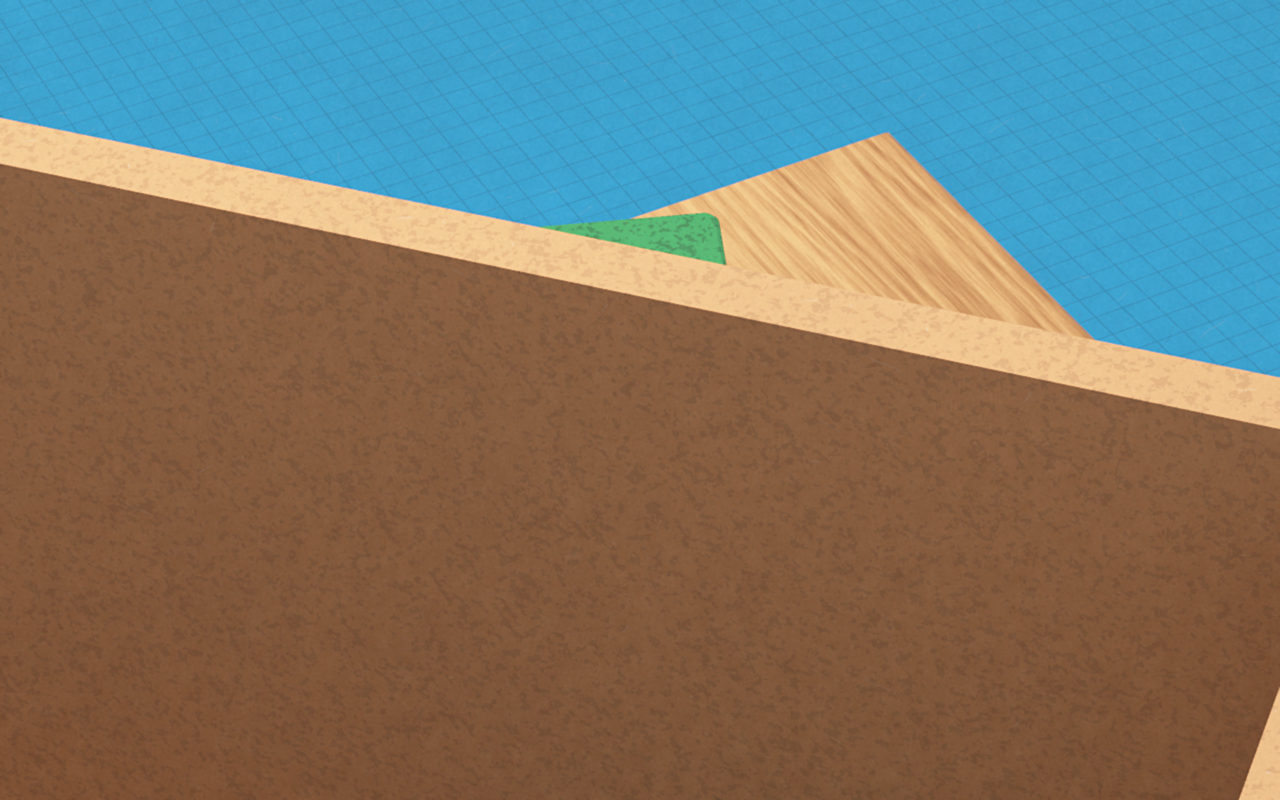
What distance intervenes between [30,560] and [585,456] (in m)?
0.108

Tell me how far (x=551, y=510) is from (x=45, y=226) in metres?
0.083

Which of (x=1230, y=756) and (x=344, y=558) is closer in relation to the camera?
(x=1230, y=756)

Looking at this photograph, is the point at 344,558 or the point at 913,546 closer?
the point at 913,546

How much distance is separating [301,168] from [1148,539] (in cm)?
166.1

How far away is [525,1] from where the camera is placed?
7.308 ft

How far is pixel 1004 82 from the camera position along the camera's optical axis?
2.136 meters

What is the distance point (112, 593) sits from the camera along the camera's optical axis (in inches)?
21.90

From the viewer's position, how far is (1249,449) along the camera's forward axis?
0.453m

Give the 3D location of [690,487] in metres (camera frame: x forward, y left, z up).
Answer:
(0.495, -0.007, -0.012)

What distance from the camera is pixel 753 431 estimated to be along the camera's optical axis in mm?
484

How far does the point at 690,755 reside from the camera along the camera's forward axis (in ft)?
1.736

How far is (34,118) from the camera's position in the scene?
2153mm

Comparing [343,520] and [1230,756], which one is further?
[343,520]

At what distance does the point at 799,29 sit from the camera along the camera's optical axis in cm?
219.0

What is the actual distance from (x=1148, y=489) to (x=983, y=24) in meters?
1.744

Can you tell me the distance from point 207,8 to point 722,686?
69.55 inches

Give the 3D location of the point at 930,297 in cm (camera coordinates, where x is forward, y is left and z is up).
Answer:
(74.8, -6.1, 2.1)

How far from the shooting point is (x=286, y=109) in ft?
7.048

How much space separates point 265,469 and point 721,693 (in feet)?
0.244

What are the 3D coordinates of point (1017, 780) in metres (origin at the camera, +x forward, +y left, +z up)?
(0.506, -0.053, -0.054)
